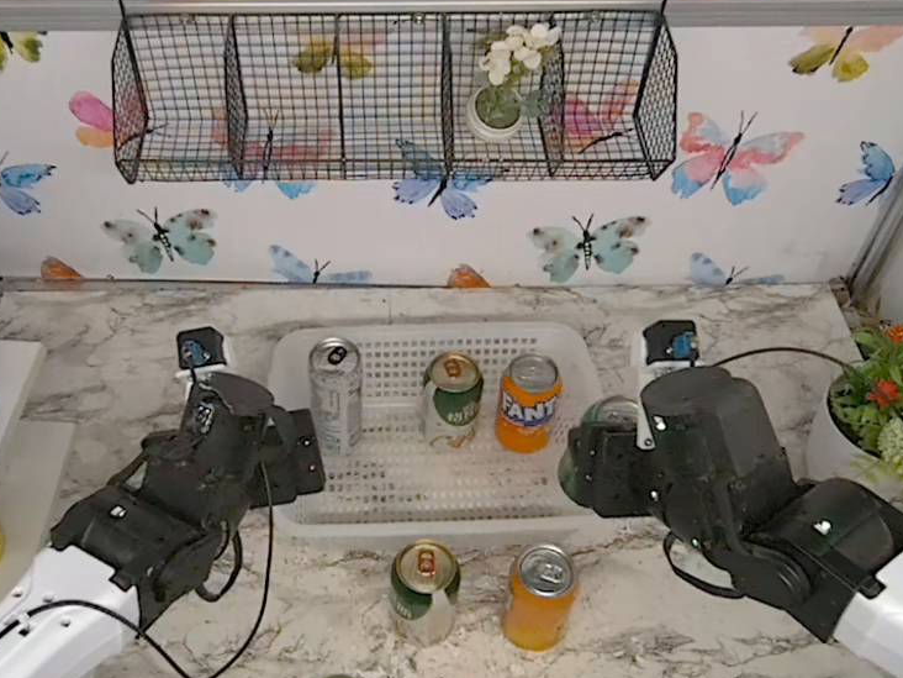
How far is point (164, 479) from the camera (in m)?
0.61
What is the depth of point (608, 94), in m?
1.02
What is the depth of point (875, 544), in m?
0.52
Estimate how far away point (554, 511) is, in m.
1.01
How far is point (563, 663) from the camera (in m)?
0.91
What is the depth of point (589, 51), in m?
0.98
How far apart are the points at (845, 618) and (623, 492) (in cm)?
19.9
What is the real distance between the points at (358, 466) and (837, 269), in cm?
70.3
